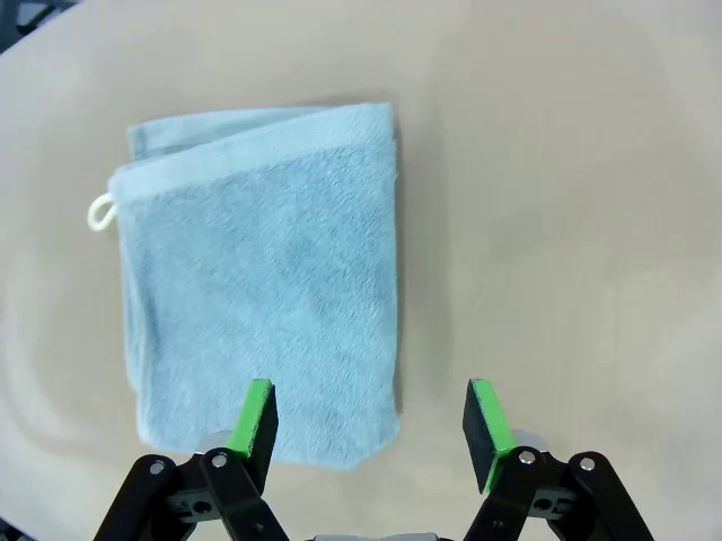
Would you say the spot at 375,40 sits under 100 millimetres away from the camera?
no
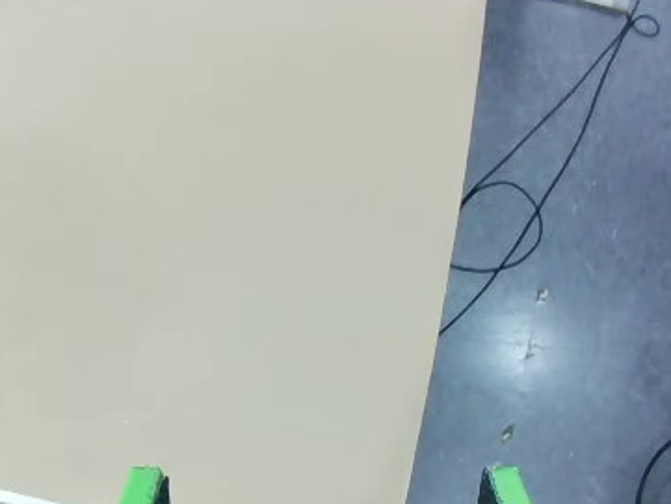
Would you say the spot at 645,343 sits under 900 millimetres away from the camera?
no
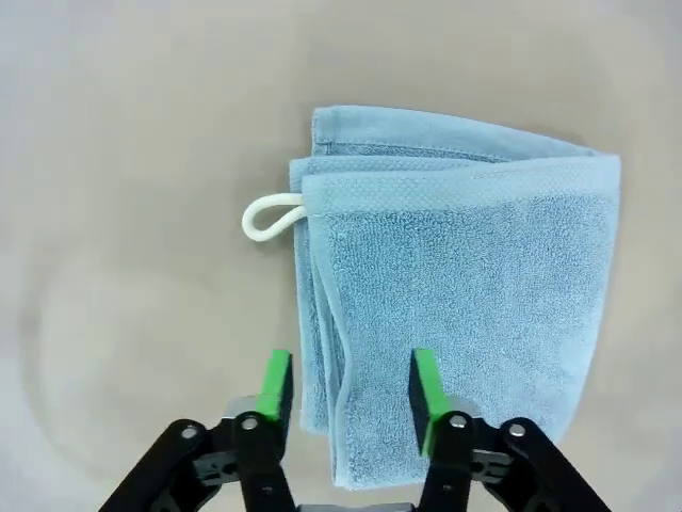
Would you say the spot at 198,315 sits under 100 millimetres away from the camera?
no
